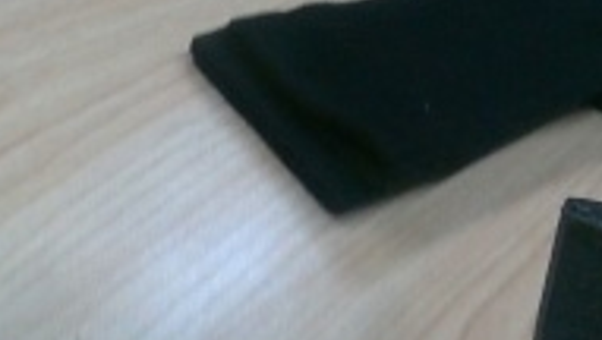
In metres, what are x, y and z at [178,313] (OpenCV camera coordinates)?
(-0.027, 0.032, 0.149)

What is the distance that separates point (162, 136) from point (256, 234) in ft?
0.131

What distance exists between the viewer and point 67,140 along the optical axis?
176 millimetres

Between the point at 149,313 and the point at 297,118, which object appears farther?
the point at 297,118

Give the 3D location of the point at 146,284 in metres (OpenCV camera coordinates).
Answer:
(-0.035, 0.026, 0.151)

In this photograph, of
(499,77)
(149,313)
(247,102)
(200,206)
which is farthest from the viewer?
(499,77)

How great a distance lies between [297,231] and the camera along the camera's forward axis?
174 mm

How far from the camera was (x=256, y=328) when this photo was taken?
0.496 feet

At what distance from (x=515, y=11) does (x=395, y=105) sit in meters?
0.084

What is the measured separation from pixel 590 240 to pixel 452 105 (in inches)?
4.72

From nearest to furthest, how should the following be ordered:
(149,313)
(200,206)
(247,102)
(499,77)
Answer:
(149,313) → (200,206) → (247,102) → (499,77)

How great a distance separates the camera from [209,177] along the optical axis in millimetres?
179

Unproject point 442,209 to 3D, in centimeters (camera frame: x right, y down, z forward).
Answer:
(3.7, 1.1, 19.3)

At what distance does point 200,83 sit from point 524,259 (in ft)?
0.333

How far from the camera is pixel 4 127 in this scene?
17.3 cm

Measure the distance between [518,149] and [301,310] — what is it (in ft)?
0.314

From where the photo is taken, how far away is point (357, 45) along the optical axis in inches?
8.55

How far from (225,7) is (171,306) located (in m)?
0.122

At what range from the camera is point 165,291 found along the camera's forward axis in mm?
152

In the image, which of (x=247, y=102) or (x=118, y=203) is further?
(x=247, y=102)

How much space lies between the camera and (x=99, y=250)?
154mm

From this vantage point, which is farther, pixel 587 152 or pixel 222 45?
pixel 587 152

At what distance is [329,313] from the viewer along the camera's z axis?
0.160m
